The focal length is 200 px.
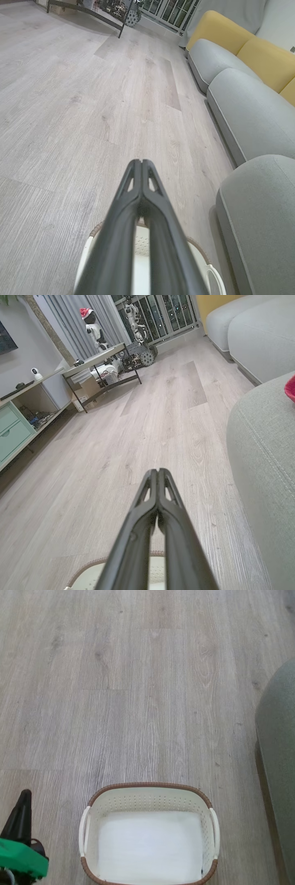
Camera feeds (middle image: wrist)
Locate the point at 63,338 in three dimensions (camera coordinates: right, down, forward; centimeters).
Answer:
(-127.7, -158.4, 311.9)

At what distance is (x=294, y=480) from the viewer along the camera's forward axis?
22.8 cm

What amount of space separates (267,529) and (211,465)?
0.56 metres

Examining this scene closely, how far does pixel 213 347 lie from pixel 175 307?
152.0cm

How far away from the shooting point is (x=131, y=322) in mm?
2897

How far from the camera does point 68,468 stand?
52.97 inches

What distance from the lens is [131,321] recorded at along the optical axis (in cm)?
289.2

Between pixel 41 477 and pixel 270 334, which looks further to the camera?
pixel 41 477

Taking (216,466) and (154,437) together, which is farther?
(154,437)

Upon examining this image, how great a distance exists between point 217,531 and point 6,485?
5.327ft

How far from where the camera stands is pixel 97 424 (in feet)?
5.91

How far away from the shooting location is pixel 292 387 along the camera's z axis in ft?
0.96

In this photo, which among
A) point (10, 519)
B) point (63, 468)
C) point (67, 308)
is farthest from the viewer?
point (67, 308)

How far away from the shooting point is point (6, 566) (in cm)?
85.3

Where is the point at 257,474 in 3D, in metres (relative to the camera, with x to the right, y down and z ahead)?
(0.159, 0.046, 0.285)

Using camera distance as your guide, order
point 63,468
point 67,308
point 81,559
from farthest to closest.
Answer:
point 67,308 > point 63,468 > point 81,559

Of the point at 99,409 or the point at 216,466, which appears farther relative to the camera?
the point at 99,409

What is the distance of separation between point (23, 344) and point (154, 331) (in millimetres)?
2037

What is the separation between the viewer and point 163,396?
168.2 centimetres

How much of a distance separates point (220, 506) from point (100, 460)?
0.80 meters

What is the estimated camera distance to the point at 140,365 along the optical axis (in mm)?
3051

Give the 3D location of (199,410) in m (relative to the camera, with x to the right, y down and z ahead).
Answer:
(0.315, -0.189, 1.206)

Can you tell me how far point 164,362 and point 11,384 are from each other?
1777mm
